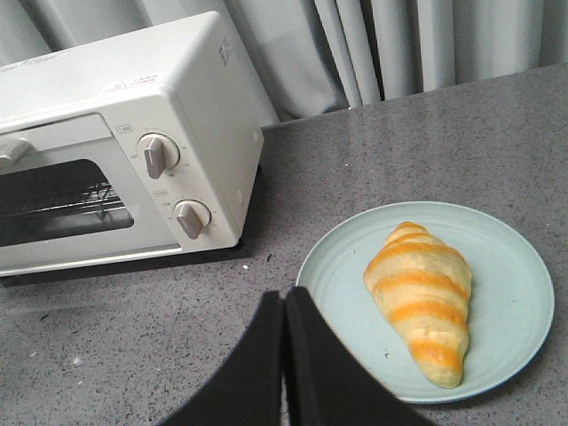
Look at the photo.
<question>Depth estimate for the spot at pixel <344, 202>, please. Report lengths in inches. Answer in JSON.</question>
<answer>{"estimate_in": 19.9}</answer>
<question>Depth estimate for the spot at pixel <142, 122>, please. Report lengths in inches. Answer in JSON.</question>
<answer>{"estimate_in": 14.6}</answer>
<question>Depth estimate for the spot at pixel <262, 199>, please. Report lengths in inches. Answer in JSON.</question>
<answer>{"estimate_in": 21.9}</answer>
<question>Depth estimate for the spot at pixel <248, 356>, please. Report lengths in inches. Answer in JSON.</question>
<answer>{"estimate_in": 3.2}</answer>
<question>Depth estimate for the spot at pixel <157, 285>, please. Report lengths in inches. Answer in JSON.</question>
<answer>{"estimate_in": 19.1}</answer>
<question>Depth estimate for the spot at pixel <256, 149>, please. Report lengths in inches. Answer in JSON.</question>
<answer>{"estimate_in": 22.0}</answer>
